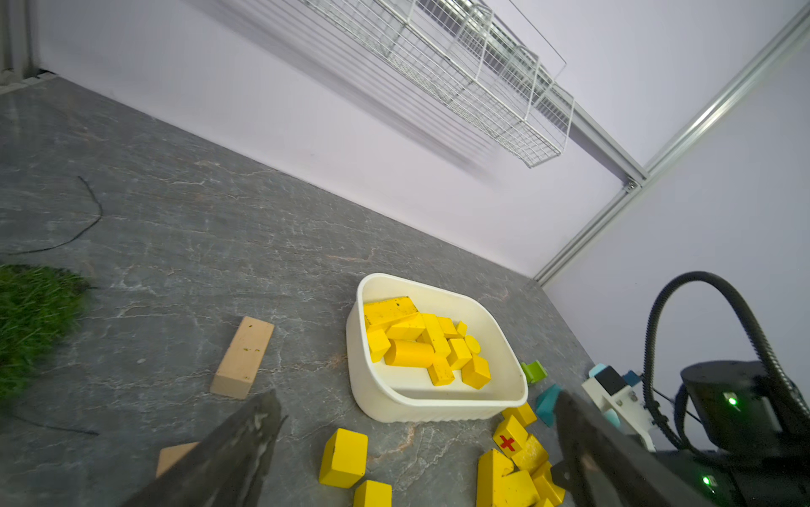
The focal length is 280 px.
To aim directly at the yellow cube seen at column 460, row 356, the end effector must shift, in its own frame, down.
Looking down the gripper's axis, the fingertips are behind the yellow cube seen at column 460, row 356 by 0.231 meters.
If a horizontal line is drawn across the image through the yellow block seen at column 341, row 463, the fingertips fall above it.
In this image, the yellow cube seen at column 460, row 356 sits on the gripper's right.
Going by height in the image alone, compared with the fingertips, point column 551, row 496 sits lower.
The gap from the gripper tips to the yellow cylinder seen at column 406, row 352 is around 0.268 meters.
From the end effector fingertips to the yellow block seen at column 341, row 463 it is 0.187 meters.
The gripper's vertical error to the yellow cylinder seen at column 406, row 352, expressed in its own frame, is 0.179 meters down.
